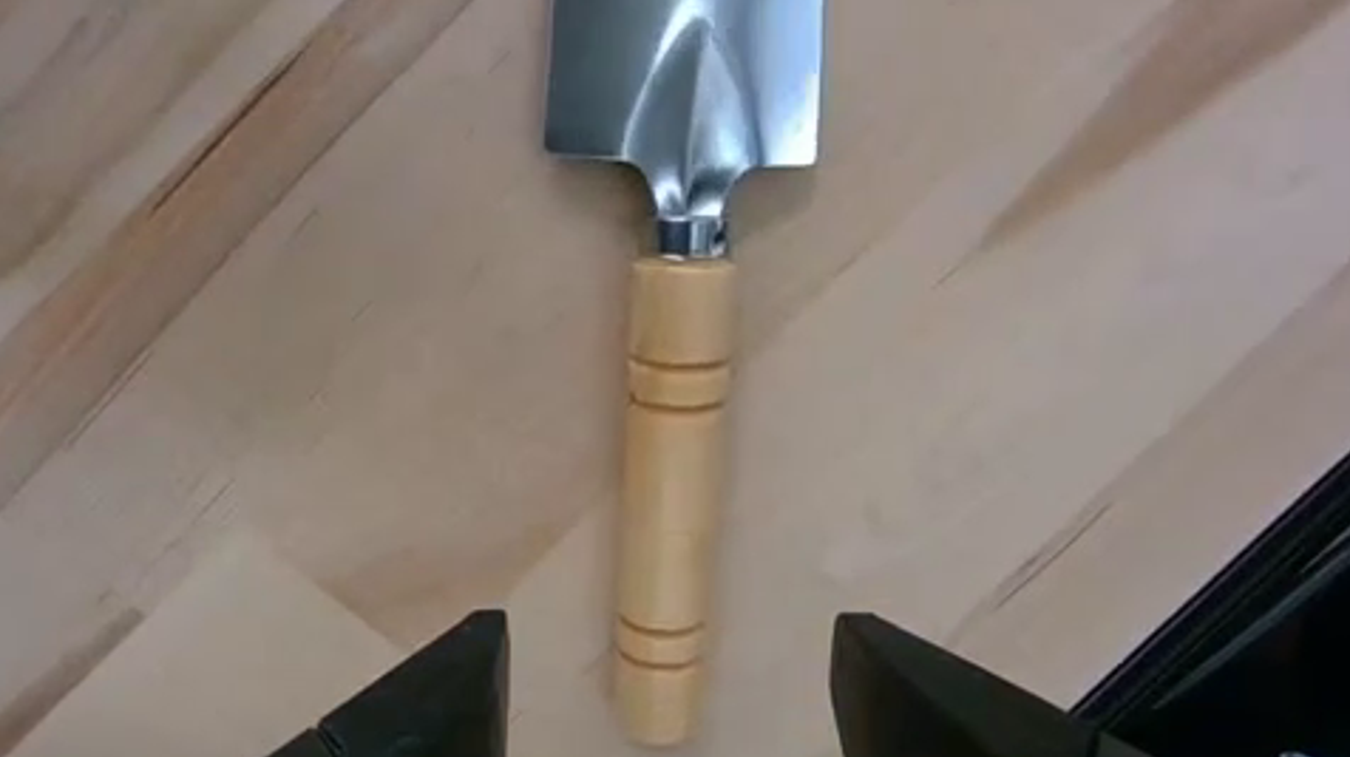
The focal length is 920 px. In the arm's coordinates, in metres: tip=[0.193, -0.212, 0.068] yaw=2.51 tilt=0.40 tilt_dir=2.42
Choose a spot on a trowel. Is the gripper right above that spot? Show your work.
Trowel: pixel (682, 494)
Going straight down, the gripper lands at: (501, 483)
Gap right in the image ≈ 0.029 m
Gap up in the image ≈ -0.002 m
Image right, in the arm's axes = (cos(yaw), sin(yaw)) = (cos(2.51), sin(2.51)) = (-0.807, 0.590)
Image up, in the arm's axes = (-sin(yaw), cos(yaw)) = (-0.590, -0.807)
Move = gap right × image right + gap up × image up = 0.029 × (-0.807, 0.590) + (-0.002) × (-0.590, -0.807) = (-0.022, 0.019) m
New position = tip + move = (0.193, -0.212) + (-0.022, 0.019) = (0.171, -0.193) m
Distance to move = √((-0.022)² + 0.019²) = 0.029 m
Lined up (within 0.02 m)? 0.029 ≥ 0.02, so no
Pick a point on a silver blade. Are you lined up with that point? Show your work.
Silver blade: pixel (684, 86)
Going straight down, the gripper lands at: (501, 483)
Gap right in the image ≈ 0.028 m
Gap up in the image ≈ 0.065 m
Image right, in the arm's axes = (cos(yaw), sin(yaw)) = (cos(2.51), sin(2.51)) = (-0.807, 0.590)
Image up, in the arm's axes = (-sin(yaw), cos(yaw)) = (-0.590, -0.807)
Move = gap right × image right + gap up × image up = 0.028 × (-0.807, 0.590) + 0.065 × (-0.590, -0.807) = (-0.061, -0.036) m
New position = tip + move = (0.193, -0.212) + (-0.061, -0.036) = (0.132, -0.248) m
Distance to move = √((-0.061)² + (-0.036)²) = 0.071 m
Lined up (within 0.02 m)? 0.071 ≥ 0.02, so no
